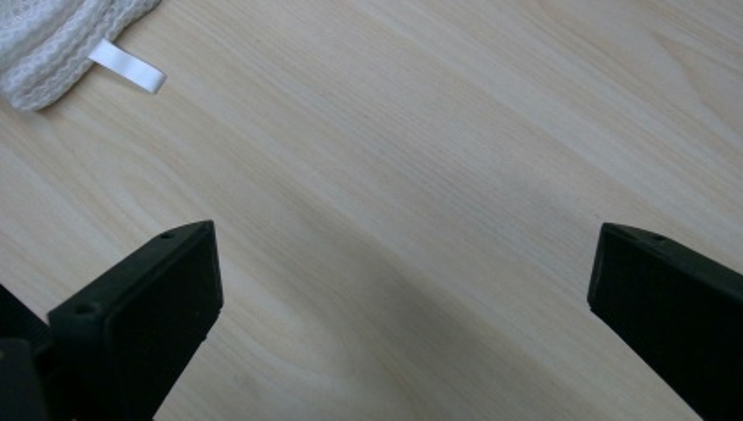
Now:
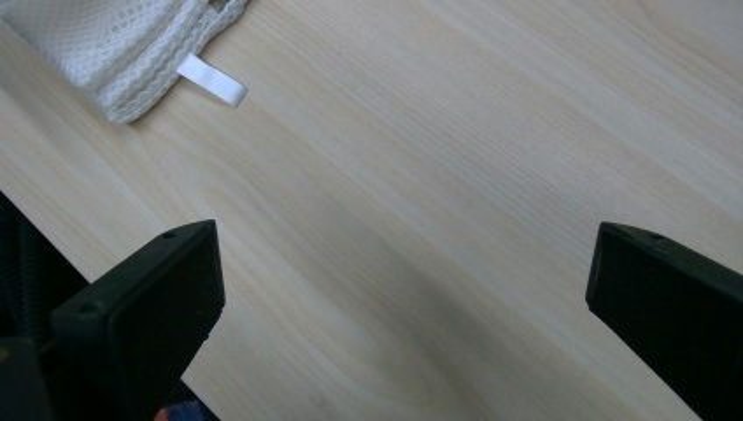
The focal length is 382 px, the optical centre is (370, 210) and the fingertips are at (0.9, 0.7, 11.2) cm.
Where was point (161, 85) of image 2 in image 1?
[72, 71]
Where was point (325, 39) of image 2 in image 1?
[244, 26]
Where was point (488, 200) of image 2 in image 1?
[403, 176]
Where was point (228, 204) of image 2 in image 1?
[148, 190]
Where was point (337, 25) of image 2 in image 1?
[256, 13]
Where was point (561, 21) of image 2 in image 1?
[466, 9]
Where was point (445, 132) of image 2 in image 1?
[362, 113]
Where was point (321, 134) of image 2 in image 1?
[241, 118]
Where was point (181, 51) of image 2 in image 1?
[93, 37]
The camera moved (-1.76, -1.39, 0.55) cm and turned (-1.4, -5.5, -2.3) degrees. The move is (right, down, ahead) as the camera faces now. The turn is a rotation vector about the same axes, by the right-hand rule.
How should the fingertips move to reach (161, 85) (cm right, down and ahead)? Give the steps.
Match in image 1: (72, 71)
Lens distortion: small
Without the rotation = (72, 71) rotated by (1.4, 5.5, 2.3) degrees = (130, 59)
Shift in x = 130 - 161 = -31 px
Pixels from centre = 130 - 370 = -240 px
Depth = (focal length · move right - pixels from centre · move ahead) / shift = (382 · (-1.76) - (-240) · 0.55) / (-31) = (-672.32 - (-132)) / (-31) = -540.32 / (-31) = 17.4 cm
Right of the camera = (x - centre x) · depth / focal length = (161 - 370) · 17.4 / 382 = -9.5 cm
Down from the camera = (y - centre y) · depth / focal length = (85 - 210) · 17.4 / 382 = -5.7 cm
Offset = (right, down, depth) - fingertips = (-9.5, -5.7, 17.4) - (0.9, 0.7, 11.2) = (-10.4, -6.4, 6.2) cm
Between the fingers? no
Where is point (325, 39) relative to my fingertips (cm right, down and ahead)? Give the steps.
Match in image 1: (244, 26)
Lens distortion: small
Without the rotation = (244, 26) rotated by (1.4, 5.5, 2.3) degrees = (290, 15)
Shift in x = 290 - 325 = -35 px
Pixels from centre = 290 - 370 = -80 px
Depth = (focal length · move right - pixels from centre · move ahead) / shift = (382 · (-1.76) - (-80) · 0.55) / (-35) = (-672.32 - (-44)) / (-35) = -628.32 / (-35) = 18.0 cm
Right of the camera = (x - centre x) · depth / focal length = (325 - 370) · 18.0 / 382 = -2.1 cm
Down from the camera = (y - centre y) · depth / focal length = (39 - 210) · 18.0 / 382 = -8.1 cm
Offset = (right, down, depth) - fingertips = (-2.1, -8.1, 18.0) - (0.9, 0.7, 11.2) = (-3.0, -8.8, 6.8) cm
Between the fingers? no
